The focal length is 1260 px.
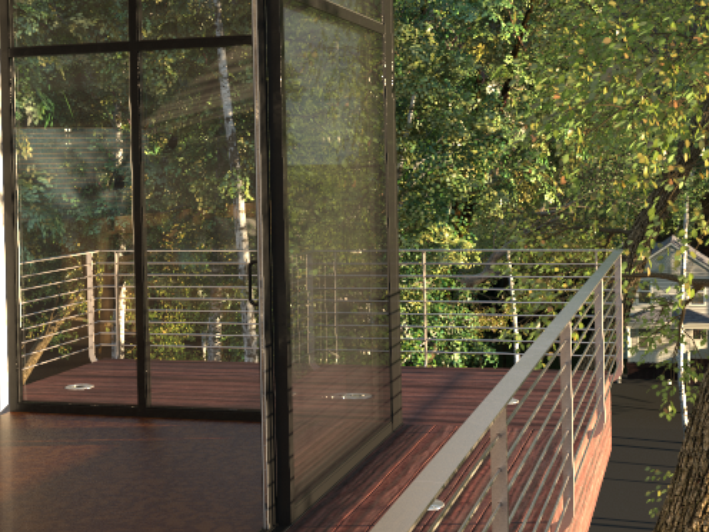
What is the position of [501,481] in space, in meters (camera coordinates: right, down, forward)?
(0.35, 0.52, 3.13)

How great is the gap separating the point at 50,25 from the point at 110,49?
0.39 m

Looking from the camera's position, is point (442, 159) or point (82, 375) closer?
point (82, 375)

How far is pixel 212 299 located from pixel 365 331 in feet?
3.92

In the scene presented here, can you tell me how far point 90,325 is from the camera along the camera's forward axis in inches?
273

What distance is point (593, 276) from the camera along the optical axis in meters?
6.23

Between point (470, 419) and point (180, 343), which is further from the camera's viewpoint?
point (180, 343)

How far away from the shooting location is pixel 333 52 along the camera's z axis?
17.5 ft

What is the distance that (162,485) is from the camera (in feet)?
17.8

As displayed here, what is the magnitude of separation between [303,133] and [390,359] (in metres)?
1.76

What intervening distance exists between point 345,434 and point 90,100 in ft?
8.22

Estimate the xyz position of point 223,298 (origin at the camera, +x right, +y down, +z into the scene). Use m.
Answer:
(-0.70, 0.17, 6.71)

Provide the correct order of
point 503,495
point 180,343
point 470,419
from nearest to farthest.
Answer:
point 470,419 < point 503,495 < point 180,343

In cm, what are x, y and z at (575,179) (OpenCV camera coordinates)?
(141, -56, 811)

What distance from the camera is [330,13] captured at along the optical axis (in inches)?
208

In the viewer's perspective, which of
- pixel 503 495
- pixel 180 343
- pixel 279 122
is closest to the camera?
pixel 503 495

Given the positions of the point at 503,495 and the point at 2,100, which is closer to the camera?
the point at 503,495

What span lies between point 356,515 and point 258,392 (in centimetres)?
191

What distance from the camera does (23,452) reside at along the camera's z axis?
6069 mm

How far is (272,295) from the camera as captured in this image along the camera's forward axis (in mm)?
4743

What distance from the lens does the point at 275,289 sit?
471 cm

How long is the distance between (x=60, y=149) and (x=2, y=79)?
0.53 m

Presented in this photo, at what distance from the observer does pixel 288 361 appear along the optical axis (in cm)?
472
